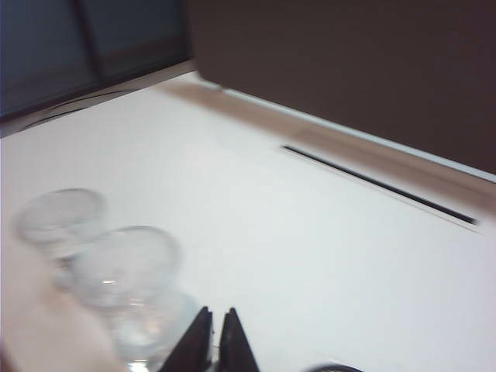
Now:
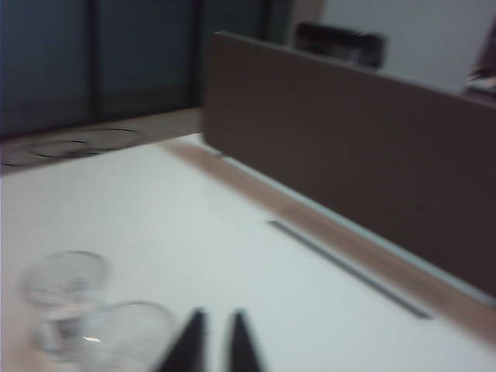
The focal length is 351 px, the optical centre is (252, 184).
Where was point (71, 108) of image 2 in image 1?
[74, 76]
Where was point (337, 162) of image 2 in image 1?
[347, 68]
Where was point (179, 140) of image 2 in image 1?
[175, 80]
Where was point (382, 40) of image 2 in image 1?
out of view
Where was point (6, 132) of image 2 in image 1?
[16, 110]
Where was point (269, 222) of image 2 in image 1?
[281, 148]
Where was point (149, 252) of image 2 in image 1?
[157, 191]
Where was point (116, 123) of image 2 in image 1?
[121, 85]
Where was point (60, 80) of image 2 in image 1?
[56, 47]
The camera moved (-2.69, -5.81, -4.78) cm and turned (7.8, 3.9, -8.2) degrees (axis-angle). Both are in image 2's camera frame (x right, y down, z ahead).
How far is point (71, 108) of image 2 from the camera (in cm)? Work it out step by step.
Match in image 1: (74, 76)
Lens distortion: small
Without the rotation = (74, 76) rotated by (-7.8, -3.9, 8.2) degrees = (64, 98)
Parallax in y = 98 − 108 = -10 px
Pixels from centre = 98 − 184 = -86 px
Depth = (focal length × move down − pixels from centre × move ahead) / parallax = (351 × (-5.81) − (-86) × (-4.78)) / (-10) = (-2039.31 − 411.08) / (-10) = -2450.39 / (-10) = 245.0 cm
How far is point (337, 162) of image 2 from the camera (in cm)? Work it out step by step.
Match in image 1: (347, 68)
Lens distortion: small
Without the rotation = (347, 68) rotated by (-7.8, -3.9, 8.2) degrees = (331, 133)
Parallax in y = 133 − 162 = -29 px
Pixels from centre = 133 − 184 = -51 px
Depth = (focal length × move down − pixels from centre × move ahead) / parallax = (351 × (-5.81) − (-51) × (-4.78)) / (-29) = (-2039.31 − 243.78) / (-29) = -2283.09 / (-29) = 78.7 cm
